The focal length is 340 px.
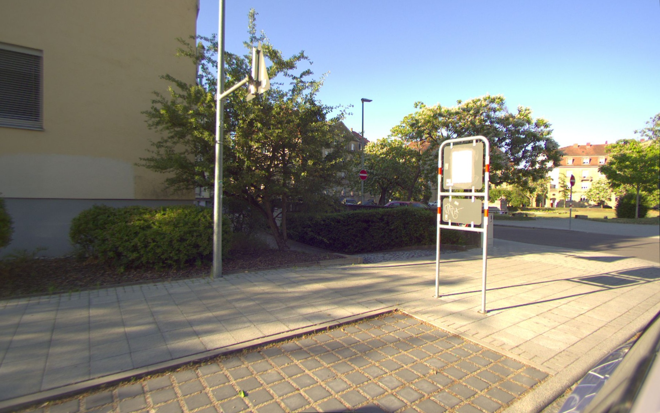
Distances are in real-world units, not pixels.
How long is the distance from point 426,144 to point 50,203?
3061cm

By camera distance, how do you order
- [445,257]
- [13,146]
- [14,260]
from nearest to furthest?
1. [14,260]
2. [13,146]
3. [445,257]

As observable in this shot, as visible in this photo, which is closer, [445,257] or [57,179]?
[57,179]

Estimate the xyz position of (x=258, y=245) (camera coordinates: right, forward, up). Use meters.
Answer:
(-1.70, 8.65, -1.05)

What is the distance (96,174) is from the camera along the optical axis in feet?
23.5

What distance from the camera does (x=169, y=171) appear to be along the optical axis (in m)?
7.63

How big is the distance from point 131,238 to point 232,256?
6.11 feet

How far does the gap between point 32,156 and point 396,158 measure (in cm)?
3534

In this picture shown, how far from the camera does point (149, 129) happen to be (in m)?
7.59

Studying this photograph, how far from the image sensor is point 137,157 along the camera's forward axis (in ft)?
24.8

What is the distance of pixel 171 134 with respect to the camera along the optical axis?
271 inches

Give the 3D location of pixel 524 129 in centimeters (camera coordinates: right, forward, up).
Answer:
(1596, 2739, 563)

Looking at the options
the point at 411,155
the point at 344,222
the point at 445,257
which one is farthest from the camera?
the point at 411,155

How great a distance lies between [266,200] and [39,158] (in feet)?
14.5

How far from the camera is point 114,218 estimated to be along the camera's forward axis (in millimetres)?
5758

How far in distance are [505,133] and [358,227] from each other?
22.5 meters

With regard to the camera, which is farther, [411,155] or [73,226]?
[411,155]

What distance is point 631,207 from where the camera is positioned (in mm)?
34881

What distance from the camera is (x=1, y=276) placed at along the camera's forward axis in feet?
15.8

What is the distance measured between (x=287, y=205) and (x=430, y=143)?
25.4 metres

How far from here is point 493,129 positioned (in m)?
25.5

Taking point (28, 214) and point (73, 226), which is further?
point (28, 214)

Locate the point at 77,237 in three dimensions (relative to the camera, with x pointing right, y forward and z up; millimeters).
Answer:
(-4822, 6625, -647)
